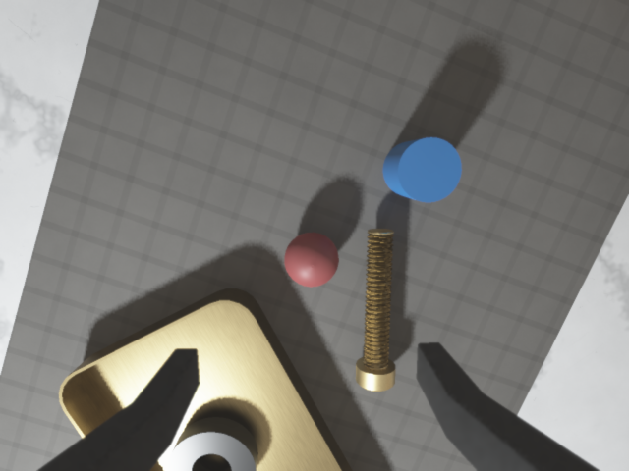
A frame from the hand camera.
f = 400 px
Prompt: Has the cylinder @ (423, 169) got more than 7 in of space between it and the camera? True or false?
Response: True.

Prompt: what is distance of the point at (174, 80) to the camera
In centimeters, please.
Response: About 28.7 cm.

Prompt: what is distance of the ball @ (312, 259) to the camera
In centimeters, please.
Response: About 27.4 cm.

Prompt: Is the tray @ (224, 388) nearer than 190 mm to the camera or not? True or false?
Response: False.

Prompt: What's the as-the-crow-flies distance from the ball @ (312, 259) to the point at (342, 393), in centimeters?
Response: About 13.4 cm.

